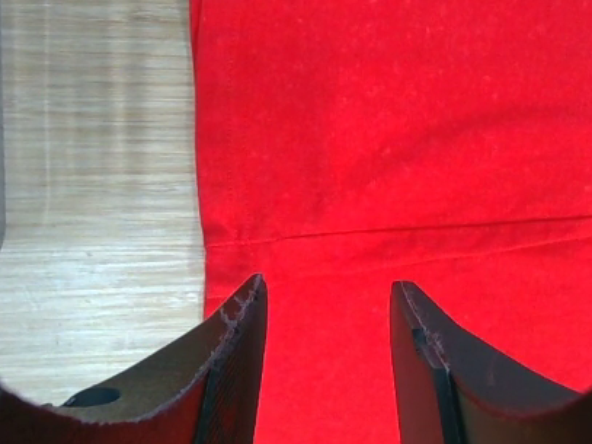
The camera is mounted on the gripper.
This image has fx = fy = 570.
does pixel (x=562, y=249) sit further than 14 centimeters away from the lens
yep

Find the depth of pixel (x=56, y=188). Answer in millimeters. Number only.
240

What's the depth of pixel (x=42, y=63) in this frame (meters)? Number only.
0.226

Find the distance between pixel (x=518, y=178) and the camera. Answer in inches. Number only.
10.0

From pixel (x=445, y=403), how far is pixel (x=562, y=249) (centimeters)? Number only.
21.7

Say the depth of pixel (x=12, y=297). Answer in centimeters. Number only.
25.2

